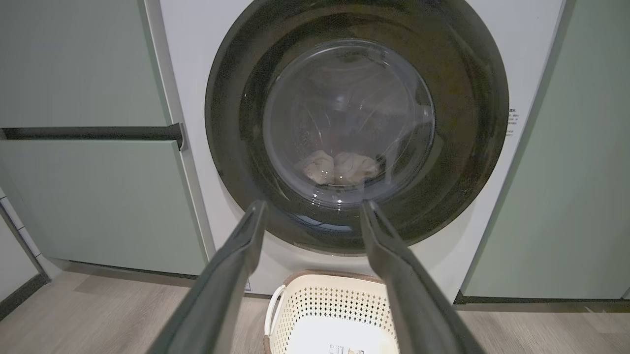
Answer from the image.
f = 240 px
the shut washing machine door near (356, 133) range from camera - 0.431 metres
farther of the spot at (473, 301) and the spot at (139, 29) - The spot at (473, 301)
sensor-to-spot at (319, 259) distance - 0.552 metres
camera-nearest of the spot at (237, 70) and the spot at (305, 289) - The spot at (237, 70)
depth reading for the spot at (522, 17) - 0.304 metres
